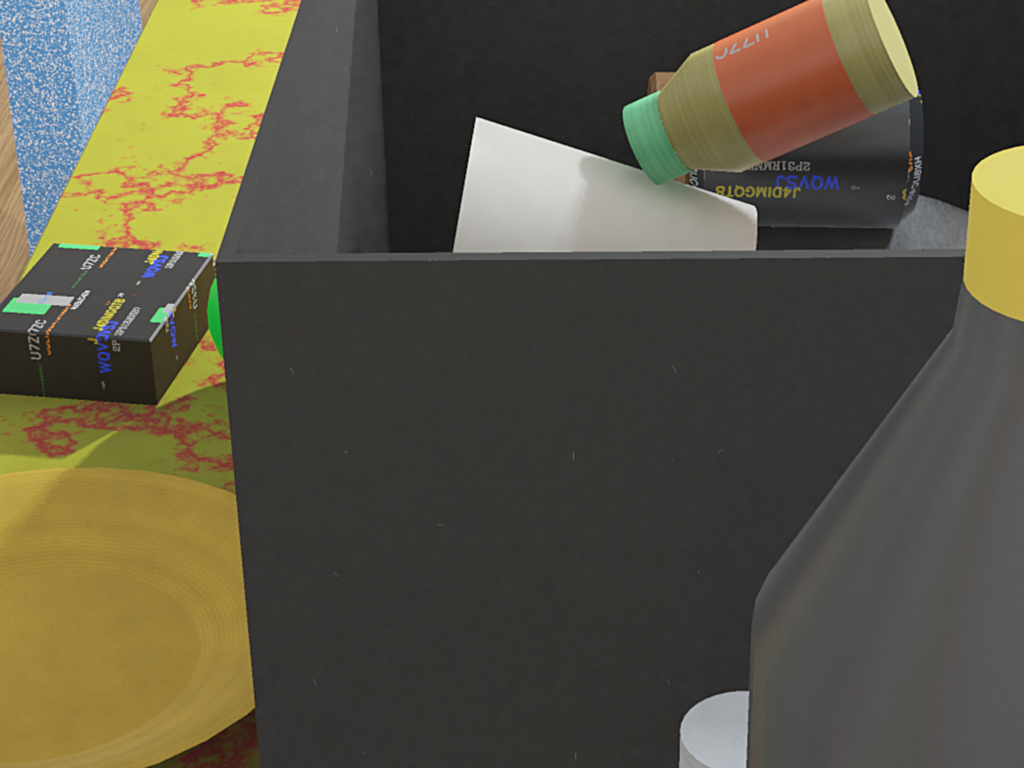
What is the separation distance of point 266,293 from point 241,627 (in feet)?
0.848

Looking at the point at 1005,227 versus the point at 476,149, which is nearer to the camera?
the point at 1005,227

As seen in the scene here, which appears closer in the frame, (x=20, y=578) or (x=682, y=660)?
(x=682, y=660)

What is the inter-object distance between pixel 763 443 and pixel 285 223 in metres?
0.155

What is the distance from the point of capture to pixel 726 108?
746 mm

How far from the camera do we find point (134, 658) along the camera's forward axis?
74.9 centimetres

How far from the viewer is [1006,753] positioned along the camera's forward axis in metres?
0.318

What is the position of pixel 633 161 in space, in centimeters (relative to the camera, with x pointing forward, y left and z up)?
(92.7, -5.1, 9.3)

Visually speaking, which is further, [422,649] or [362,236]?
[362,236]

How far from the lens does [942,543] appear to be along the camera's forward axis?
1.061 ft

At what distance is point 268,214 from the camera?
0.575m

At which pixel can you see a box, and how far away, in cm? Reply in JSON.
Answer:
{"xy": [104, 323], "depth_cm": 91.2}

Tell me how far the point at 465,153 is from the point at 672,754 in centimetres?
40.2

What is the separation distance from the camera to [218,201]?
3.596 ft

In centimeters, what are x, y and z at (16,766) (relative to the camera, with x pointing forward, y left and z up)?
(69.6, 15.5, -12.0)

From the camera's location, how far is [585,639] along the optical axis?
56.3cm

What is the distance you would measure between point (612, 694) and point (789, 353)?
0.350 ft

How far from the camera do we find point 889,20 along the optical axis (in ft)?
2.484
